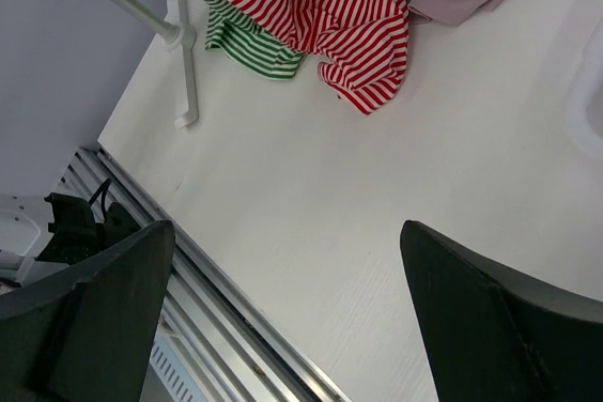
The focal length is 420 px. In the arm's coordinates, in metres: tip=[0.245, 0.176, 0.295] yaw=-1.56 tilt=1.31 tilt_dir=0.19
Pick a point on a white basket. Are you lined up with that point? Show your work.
White basket: at (598, 113)
Where the gripper would land if it went straight down: (469, 292)
Error right in the image ≈ 0.118 m
Error up in the image ≈ 0.099 m
Image right, in the arm's axes = (cos(yaw), sin(yaw)) = (cos(-1.56), sin(-1.56)) = (0.011, -1.000)
Image up, in the arm's axes = (-sin(yaw), cos(yaw)) = (1.000, 0.011)
Move = error right · image right + error up · image up = 0.118 · (0.011, -1.000) + 0.099 · (1.000, 0.011) = (0.100, -0.117) m
Target = tip + move = (0.245, 0.176) + (0.100, -0.117) = (0.345, 0.059) m
Distance to move = √(0.100² + (-0.117)²) = 0.154 m
Lined up (within 0.02 m)? 0.154 ≥ 0.02, so no
